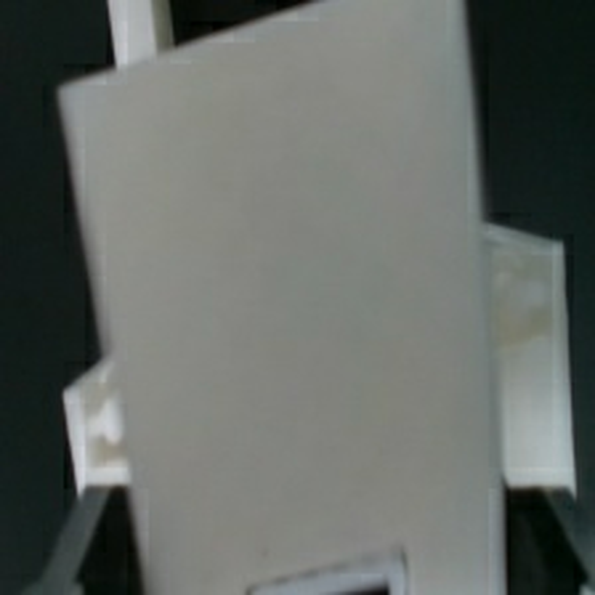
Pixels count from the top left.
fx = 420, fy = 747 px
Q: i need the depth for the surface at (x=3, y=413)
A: The camera is 21.1 centimeters from the surface at (x=3, y=413).
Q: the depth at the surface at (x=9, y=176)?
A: Maybe 20.1 centimeters.
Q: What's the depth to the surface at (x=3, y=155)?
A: It's roughly 20.0 centimeters from the lens.
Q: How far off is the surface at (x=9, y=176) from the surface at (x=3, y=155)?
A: It's about 0.6 centimeters.
